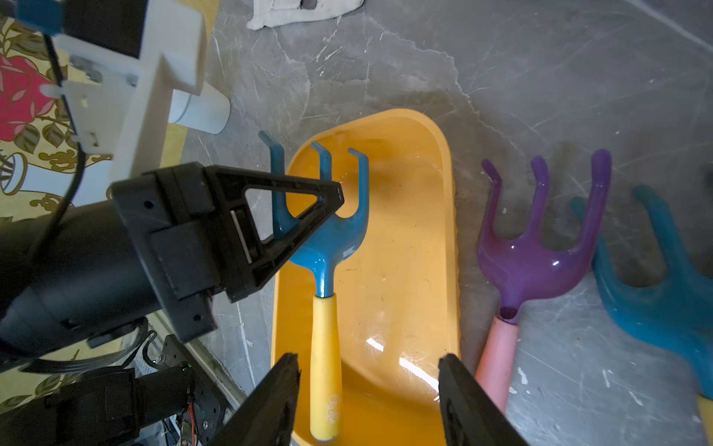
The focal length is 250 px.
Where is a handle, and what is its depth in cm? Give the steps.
Position in the image: (325, 369)
Edge pixels: (310, 367), (341, 367)
Size in the image = 341 - 310 = 31 px
Real size ≈ 2.0 cm
Distance = focal length * real size / size in the image = 250 * 2.0 / 31 = 16.1 cm
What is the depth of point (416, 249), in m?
0.24
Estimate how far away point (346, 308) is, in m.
0.27
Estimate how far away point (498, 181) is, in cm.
20.7
